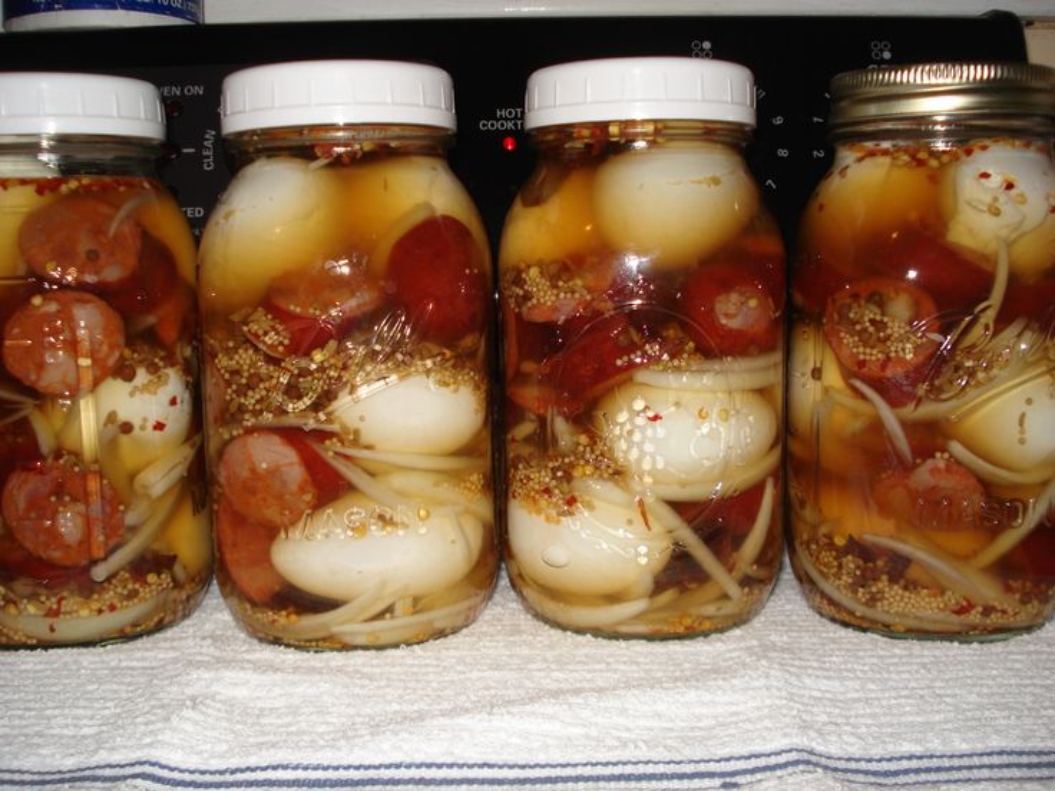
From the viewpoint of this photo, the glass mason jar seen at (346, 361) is 475 mm away.
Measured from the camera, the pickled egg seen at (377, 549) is 482 mm away.
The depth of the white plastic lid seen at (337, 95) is 467 mm.
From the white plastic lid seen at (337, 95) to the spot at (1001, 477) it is 231 mm.
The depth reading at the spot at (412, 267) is 476 mm.
